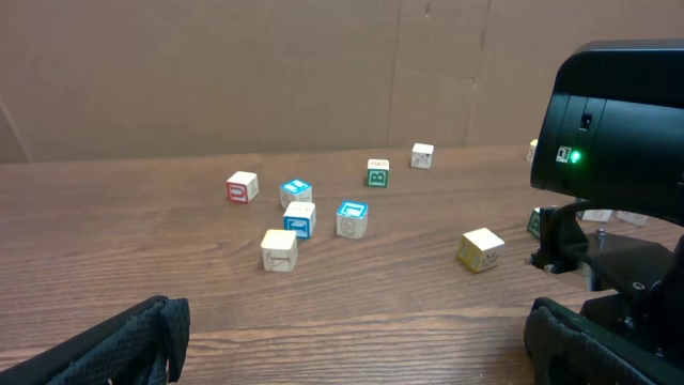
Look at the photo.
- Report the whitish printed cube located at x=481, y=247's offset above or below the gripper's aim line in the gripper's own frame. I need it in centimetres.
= down by 12.6
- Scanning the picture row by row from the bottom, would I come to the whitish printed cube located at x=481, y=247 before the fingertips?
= no
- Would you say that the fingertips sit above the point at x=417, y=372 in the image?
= yes
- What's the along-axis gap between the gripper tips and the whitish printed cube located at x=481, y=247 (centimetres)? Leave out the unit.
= 21.3
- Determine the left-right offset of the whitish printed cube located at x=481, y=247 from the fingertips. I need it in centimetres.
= right by 13.7
